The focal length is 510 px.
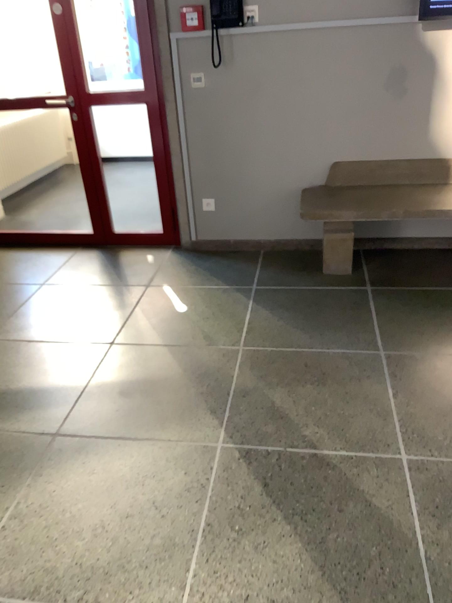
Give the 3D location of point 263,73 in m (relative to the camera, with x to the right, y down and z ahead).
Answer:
(0.23, -1.41, 3.14)

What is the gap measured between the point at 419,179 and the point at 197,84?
1.54 m

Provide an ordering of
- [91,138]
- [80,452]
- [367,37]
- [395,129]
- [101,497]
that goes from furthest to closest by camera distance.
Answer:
[91,138] → [395,129] → [367,37] → [80,452] → [101,497]

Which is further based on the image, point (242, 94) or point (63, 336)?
point (242, 94)

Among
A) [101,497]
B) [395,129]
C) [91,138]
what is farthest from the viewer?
[91,138]

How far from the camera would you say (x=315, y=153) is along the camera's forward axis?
3330 mm

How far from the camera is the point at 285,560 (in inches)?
60.9

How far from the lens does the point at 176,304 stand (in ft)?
9.91

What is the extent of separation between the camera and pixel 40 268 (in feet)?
11.9

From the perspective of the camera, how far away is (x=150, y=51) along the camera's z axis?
322 cm

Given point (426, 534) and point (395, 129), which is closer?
point (426, 534)

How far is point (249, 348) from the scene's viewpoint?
256 cm

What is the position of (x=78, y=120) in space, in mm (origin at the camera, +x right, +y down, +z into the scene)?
(-1037, -1248, 3523)

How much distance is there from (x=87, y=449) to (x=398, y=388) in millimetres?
1340

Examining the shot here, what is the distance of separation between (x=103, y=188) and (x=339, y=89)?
186 cm

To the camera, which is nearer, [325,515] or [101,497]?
[325,515]

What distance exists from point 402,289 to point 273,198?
43.1 inches

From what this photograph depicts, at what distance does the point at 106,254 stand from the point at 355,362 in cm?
216

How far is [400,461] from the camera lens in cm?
186

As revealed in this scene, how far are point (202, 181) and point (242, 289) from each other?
914 mm

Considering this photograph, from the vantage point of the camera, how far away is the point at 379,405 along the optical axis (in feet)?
7.03

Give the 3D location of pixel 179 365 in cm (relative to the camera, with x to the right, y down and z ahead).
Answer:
(-24, 32, 249)

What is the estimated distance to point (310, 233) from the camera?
361 centimetres
